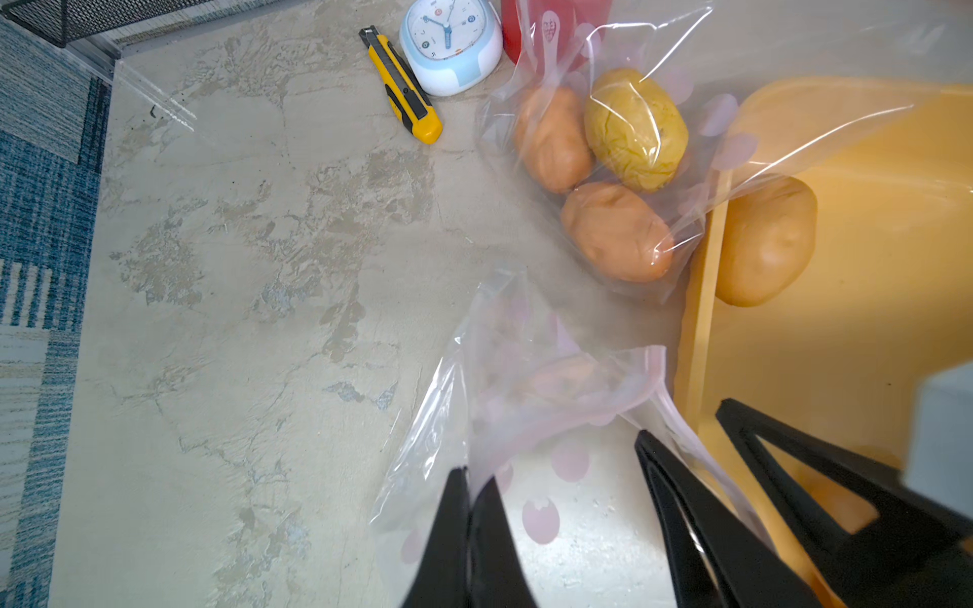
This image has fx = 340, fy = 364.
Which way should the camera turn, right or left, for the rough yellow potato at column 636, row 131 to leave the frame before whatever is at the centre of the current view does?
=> left
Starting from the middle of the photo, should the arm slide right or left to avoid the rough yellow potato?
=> left
